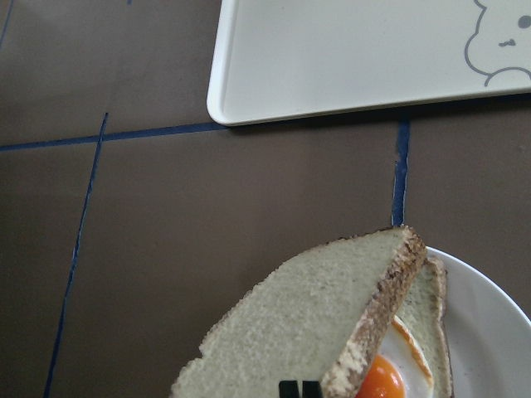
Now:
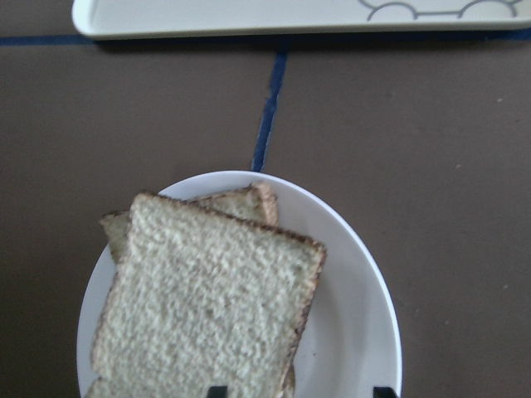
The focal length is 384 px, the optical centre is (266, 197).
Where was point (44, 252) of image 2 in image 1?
[205, 310]
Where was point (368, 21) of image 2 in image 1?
[486, 87]
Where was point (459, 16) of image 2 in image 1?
out of view
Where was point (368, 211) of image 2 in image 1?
[517, 256]
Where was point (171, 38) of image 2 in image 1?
[296, 118]
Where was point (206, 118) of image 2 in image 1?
[340, 183]
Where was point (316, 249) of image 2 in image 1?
moved
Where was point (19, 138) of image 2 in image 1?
[169, 213]
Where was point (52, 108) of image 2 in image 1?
[196, 185]
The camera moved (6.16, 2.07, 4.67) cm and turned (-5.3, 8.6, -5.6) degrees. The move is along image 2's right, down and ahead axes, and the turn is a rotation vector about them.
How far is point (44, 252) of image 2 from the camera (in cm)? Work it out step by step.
Same point in image 1: (205, 310)
Lens distortion: small
With the camera's turn undone = (205, 310) rotated by (5.3, -8.6, 5.6) degrees = (137, 266)
Parallax in x = 137 - 44 = 93 px
Pixels from centre = 137 - 266 = -129 px
Depth = (focal length * move right - pixels from centre * move ahead) / parallax = (384 * 6.16 - (-129) * 4.67) / 93 = (2365.44 - (-602.43)) / 93 = 2967.87 / 93 = 31.9 cm
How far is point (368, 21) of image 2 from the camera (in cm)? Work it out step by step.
Same point in image 1: (486, 87)
Lens distortion: small
With the camera's turn undone = (486, 87) rotated by (5.3, -8.6, 5.6) degrees = (430, 76)
Parallax in x = 430 - 368 = 62 px
Pixels from centre = 430 - 266 = 164 px
Depth = (focal length * move right - pixels from centre * move ahead) / parallax = (384 * 6.16 - 164 * 4.67) / 62 = (2365.44 - 765.88) / 62 = 1599.56 / 62 = 25.8 cm
